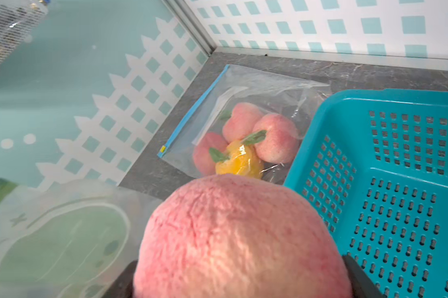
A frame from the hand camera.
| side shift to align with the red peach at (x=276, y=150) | Right 5.8 cm. |
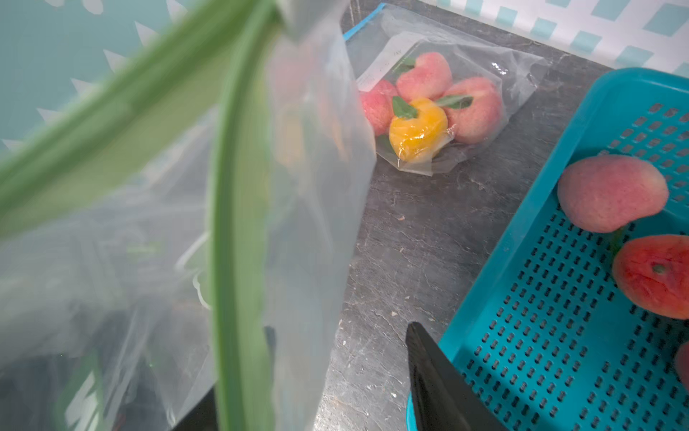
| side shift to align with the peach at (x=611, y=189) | Right 25.5 cm. |
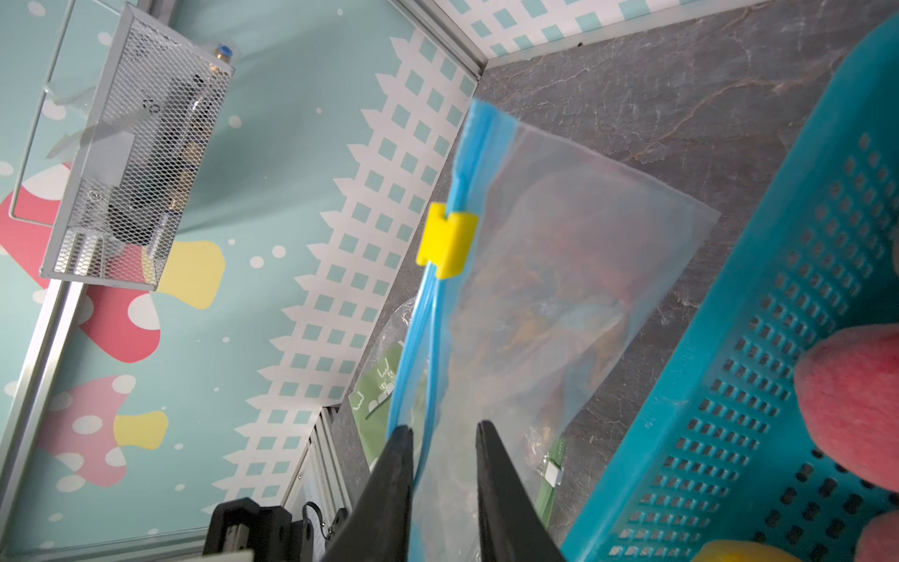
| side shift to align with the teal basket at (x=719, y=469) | Right 15.4 cm. |
